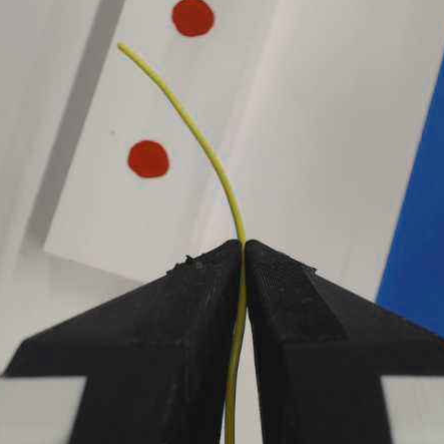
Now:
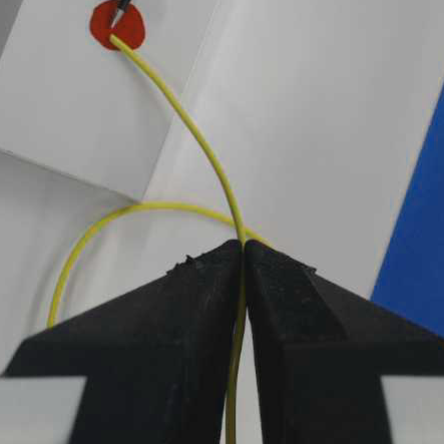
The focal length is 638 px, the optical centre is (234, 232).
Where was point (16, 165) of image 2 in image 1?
[76, 266]
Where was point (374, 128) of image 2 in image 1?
[356, 216]
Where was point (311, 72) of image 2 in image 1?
[302, 176]
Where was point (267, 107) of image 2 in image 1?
[269, 206]
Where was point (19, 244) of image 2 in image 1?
hidden
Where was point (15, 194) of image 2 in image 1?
[77, 289]
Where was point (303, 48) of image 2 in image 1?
[295, 157]
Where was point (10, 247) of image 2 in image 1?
hidden
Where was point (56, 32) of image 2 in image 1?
[104, 168]
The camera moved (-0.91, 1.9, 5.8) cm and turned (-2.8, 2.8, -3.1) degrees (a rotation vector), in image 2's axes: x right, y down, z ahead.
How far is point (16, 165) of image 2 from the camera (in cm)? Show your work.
In image 1: (76, 266)
Lens distortion: small
Corrected for the turn = (76, 266) rotated by (2.8, -2.8, 3.1) degrees = (42, 225)
Shift in y = 225 - 165 = 60 px
Pixels from centre = 225 - 232 = -7 px
Depth = (focal length × move down - pixels from centre × move ahead) / shift = (638 × 1.9 - (-7) × 5.8) / 60 = (1212.2 - (-40.6)) / 60 = 1252.8 / 60 = 20.9 cm
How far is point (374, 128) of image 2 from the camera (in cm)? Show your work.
In image 1: (356, 216)
Lens distortion: small
Corrected for the turn = (356, 216) rotated by (2.8, -2.8, 3.1) degrees = (326, 191)
Shift in y = 191 - 128 = 63 px
Pixels from centre = 191 - 232 = -41 px
Depth = (focal length × move down - pixels from centre × move ahead) / shift = (638 × 1.9 - (-41) × 5.8) / 63 = (1212.2 - (-237.8)) / 63 = 1450 / 63 = 23.0 cm
